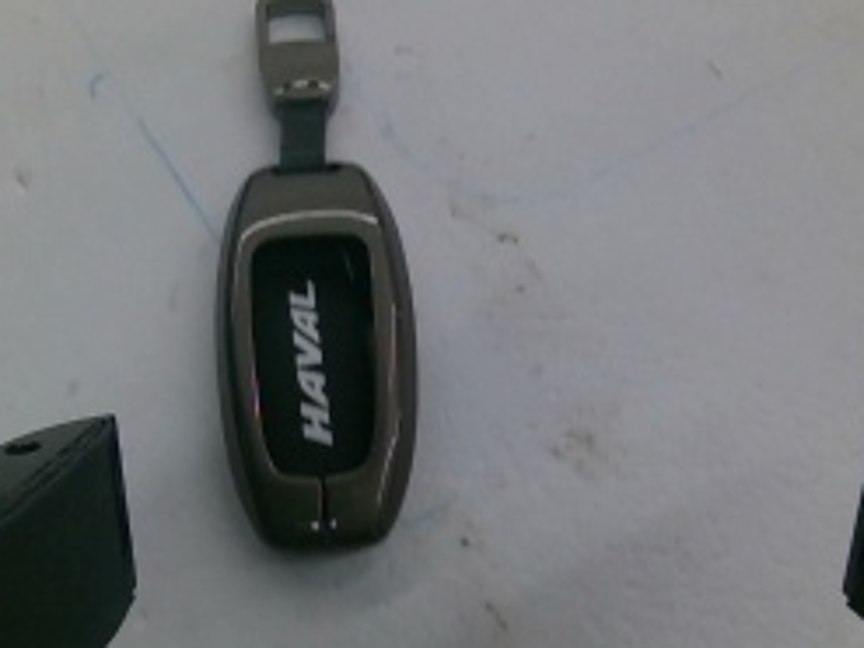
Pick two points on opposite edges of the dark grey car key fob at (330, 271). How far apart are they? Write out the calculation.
True span: about 3.8 cm
Opposite edges: (222, 271), (404, 271)
Apparent span = 404 - 222 = 182 px
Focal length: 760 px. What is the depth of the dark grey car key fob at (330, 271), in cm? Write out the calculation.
Depth = focal length * true span / apparent span = 760 * 3.8 / 182 = 15.9 cm
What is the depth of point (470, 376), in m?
0.17
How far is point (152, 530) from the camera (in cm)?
15.7
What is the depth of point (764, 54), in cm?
21.5
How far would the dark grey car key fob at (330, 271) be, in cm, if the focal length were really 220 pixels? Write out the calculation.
Depth = focal length * true span / apparent span = 220 * 3.8 / 182 = 4.6 cm
